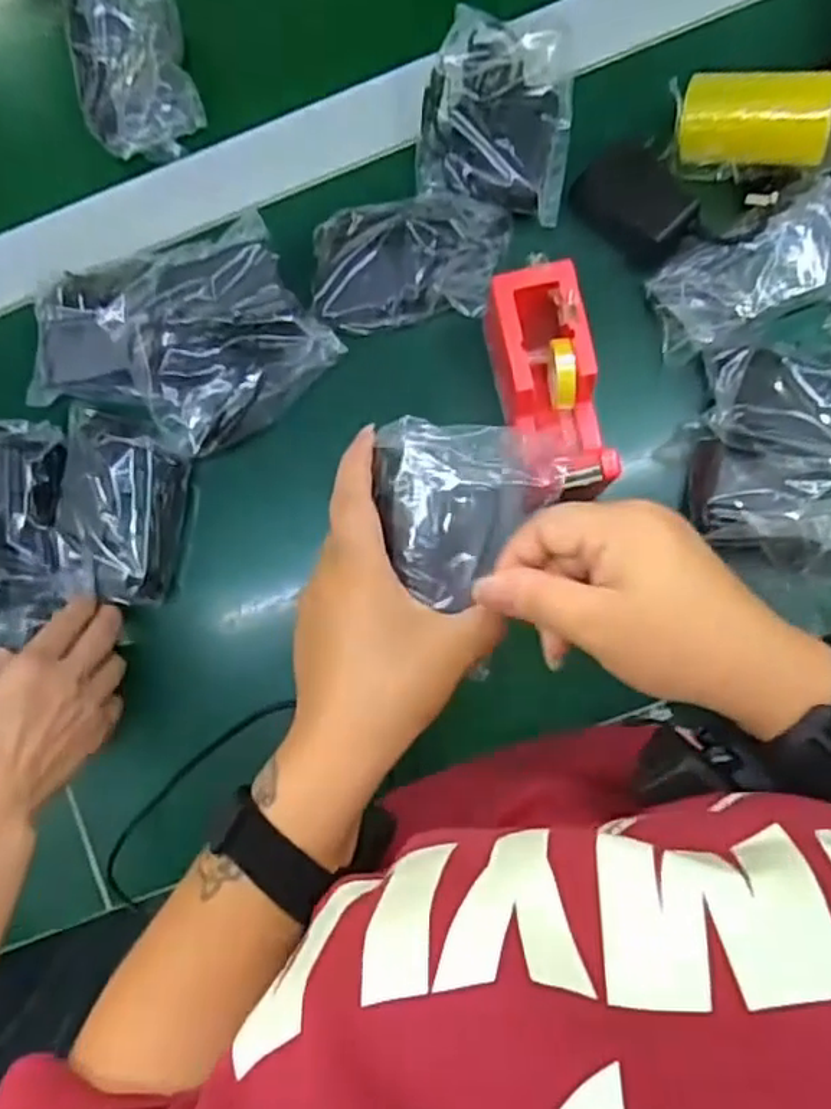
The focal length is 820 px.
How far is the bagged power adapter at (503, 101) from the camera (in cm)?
52.4
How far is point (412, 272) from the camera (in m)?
0.496
